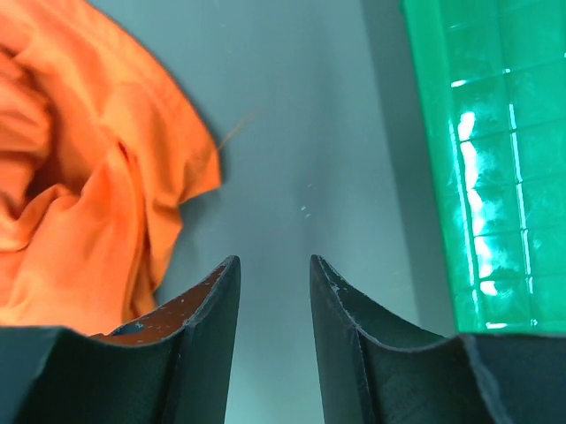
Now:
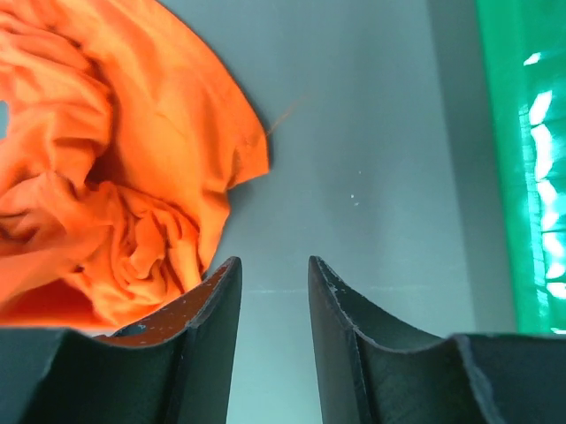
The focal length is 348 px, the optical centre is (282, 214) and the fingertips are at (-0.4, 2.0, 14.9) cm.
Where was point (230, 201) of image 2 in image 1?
[182, 215]
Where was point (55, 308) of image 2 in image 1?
out of view
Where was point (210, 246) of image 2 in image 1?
[162, 262]
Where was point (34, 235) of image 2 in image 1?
out of view
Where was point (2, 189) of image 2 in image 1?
out of view
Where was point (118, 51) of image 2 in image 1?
[56, 61]
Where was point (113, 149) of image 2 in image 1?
[52, 162]
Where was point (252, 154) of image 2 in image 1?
[204, 168]
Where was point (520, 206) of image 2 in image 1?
[454, 215]
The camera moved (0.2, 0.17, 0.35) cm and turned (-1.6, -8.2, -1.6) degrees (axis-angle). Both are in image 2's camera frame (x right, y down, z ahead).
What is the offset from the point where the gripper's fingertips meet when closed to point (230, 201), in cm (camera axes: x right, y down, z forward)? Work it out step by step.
In image 1: (182, 215)
Lens distortion: small
Without the rotation = (182, 215) rotated by (1.6, 8.2, 1.6) degrees = (234, 203)
Disparity in x = 234 − 230 = 4 px, too small to triangulate
Depth ≈ 24.2 cm
Right of the camera = (x − centre x) × depth / focal length = (230 − 282) × 24.2 / 348 = -3.6 cm
Down from the camera = (y − centre y) × depth / focal length = (201 − 214) × 24.2 / 348 = -0.9 cm
From the fingertips = (right, down, depth) − fingertips = (-3.6, -0.9, 24.2) − (-0.4, 2.0, 14.9) = (-3.2, -2.9, 9.3) cm
If I closed now, would that point be between the fingertips? no
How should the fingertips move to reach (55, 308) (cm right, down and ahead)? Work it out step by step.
In image 1: out of view, so can't triangulate
Depth ≈ 26.1 cm
Right of the camera ≈ -17.3 cm
Down from the camera ≈ 7.2 cm
From the fingertips = (right, down, depth) − fingertips = (-17.3, 7.2, 26.1) − (-0.4, 2.0, 14.9) = (-16.9, 5.2, 11.2) cm
If I closed now, would that point be between the fingertips? no
